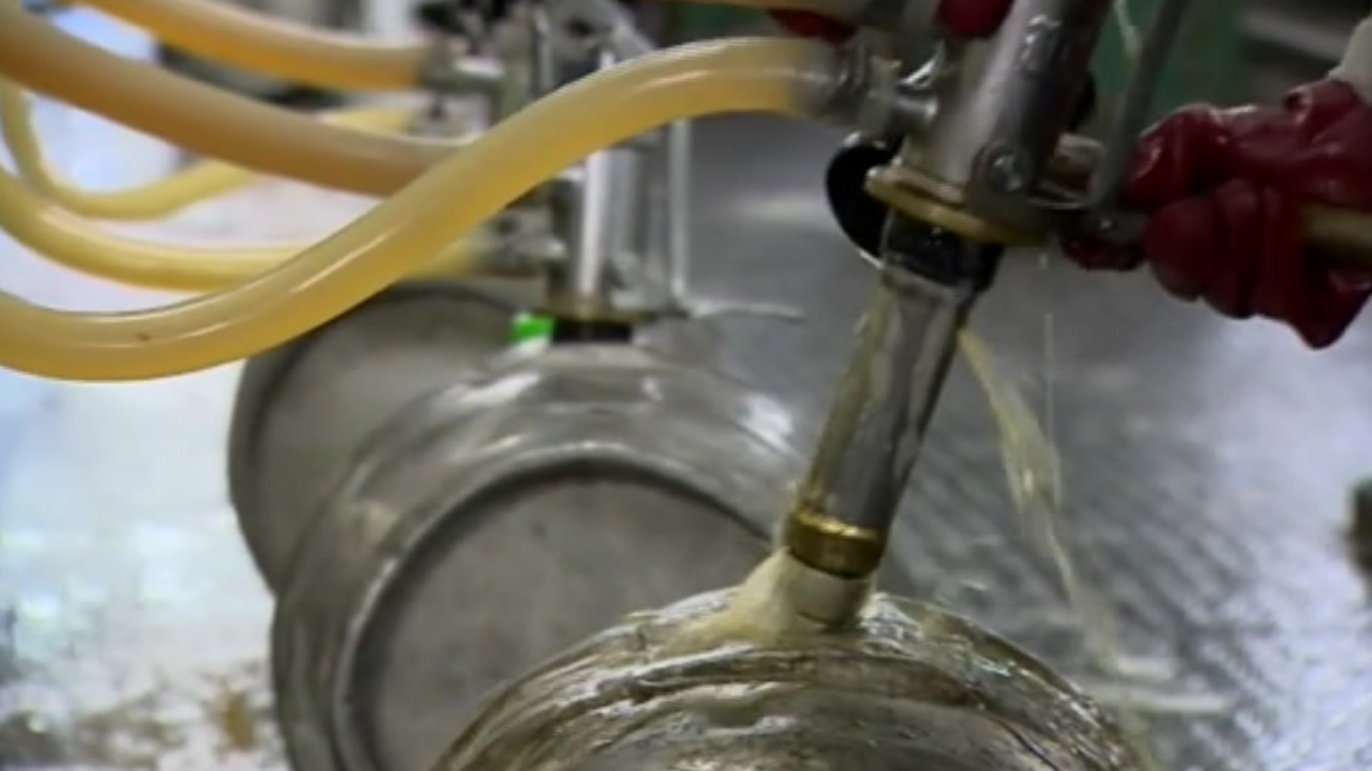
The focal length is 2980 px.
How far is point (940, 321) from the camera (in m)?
1.408
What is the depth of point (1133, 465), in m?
2.931
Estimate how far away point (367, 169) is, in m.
1.856
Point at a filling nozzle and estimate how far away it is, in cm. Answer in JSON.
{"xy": [888, 397], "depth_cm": 142.3}
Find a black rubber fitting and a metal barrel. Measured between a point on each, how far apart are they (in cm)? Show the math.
Black rubber fitting: pixel (591, 331), depth ≈ 211.0 cm
Metal barrel: pixel (345, 400), depth ≈ 222.3 cm
Gap in the image plane ≈ 19.4 cm
Depth gap = 222.3 − 211.0 = 11.3 cm
Total distance = √(gap in the image plane² + depth gap²) = √(19.4² + 11.3²) = 22.5 cm
